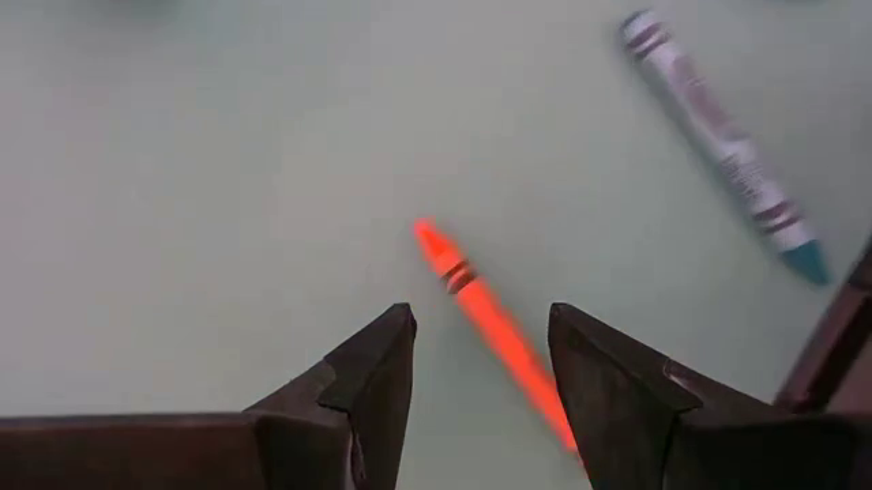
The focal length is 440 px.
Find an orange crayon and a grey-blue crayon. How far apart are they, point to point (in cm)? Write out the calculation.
Orange crayon: at (493, 328), depth: about 12.6 cm
Grey-blue crayon: at (720, 143), depth: about 12.4 cm
Gap across the image: about 8.3 cm
Depth gap = 12.6 - 12.4 = 0.2 cm
Total distance = sqrt(gap across the image^2 + depth gap^2) = sqrt(8.3^2 + 0.2^2) = 8.3 cm
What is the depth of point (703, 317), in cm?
12.2
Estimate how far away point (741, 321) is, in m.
0.121
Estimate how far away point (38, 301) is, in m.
0.141
